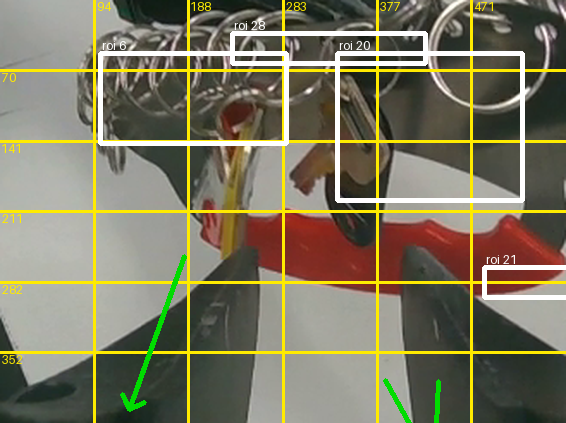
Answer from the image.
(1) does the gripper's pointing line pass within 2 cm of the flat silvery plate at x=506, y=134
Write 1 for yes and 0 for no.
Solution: 0
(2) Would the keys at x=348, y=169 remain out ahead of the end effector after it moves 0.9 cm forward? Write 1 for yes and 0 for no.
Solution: 1
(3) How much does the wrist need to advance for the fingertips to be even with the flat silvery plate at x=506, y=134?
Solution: ~1.6 cm
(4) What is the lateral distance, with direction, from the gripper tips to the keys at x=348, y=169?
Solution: right by 0.4 cm
